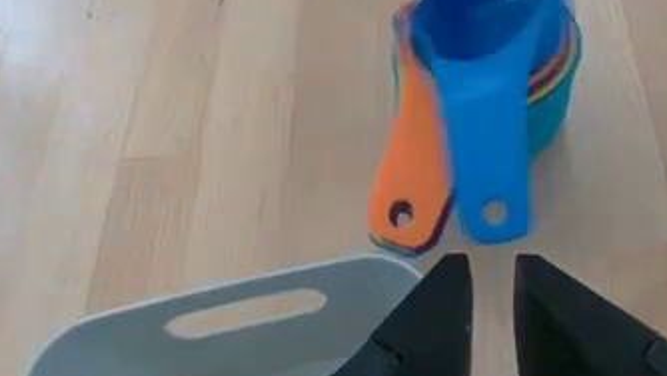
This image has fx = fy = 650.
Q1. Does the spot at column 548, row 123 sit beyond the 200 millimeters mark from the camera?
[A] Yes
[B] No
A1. [A]

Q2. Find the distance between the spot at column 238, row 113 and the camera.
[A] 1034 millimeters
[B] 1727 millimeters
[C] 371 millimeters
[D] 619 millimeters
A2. [C]

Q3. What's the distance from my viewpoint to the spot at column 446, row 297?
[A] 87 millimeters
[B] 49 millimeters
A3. [A]

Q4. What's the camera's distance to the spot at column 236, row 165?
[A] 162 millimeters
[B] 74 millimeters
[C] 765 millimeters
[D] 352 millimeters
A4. [D]

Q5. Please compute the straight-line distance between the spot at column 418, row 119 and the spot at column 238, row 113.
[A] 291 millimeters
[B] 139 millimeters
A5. [B]

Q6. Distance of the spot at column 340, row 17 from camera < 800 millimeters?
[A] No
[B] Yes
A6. [B]

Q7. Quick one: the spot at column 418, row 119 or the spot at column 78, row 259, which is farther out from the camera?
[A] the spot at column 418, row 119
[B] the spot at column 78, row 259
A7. [B]

